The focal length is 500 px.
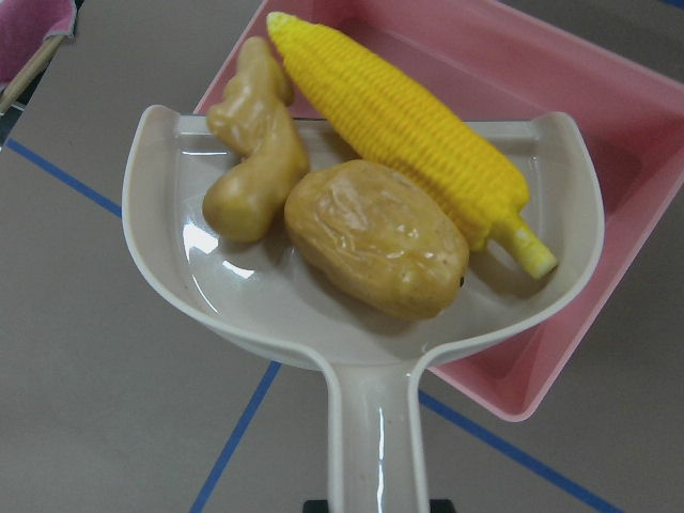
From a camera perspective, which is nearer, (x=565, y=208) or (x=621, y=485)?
(x=565, y=208)

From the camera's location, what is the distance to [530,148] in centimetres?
25.3

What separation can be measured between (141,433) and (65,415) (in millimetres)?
97

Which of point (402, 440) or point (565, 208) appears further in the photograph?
point (565, 208)

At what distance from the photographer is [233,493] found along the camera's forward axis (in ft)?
1.552

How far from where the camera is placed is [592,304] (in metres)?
0.317

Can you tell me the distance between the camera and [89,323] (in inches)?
20.89

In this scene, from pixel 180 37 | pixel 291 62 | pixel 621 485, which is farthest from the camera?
pixel 180 37

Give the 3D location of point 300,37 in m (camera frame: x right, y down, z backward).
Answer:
(-0.020, -0.107, -0.241)

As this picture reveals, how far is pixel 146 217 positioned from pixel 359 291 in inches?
3.90

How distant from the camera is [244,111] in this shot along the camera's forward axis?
0.749ft

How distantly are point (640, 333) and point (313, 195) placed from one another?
1.031 feet

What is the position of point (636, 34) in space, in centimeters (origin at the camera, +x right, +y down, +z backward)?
(23.9, -18.2, -40.1)

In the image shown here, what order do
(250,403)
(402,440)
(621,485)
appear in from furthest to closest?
(250,403), (621,485), (402,440)

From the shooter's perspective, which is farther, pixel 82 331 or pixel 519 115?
pixel 82 331

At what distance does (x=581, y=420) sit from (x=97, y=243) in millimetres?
496

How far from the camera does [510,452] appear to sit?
0.406 m

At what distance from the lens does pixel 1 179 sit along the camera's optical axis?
0.579 meters

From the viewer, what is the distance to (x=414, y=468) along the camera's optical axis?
0.136 metres

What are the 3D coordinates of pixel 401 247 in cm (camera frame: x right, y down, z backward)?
(2.3, -0.5, -19.3)

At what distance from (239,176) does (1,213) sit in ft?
1.650

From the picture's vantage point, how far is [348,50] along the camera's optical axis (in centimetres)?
23.6

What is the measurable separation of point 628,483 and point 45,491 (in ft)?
1.864
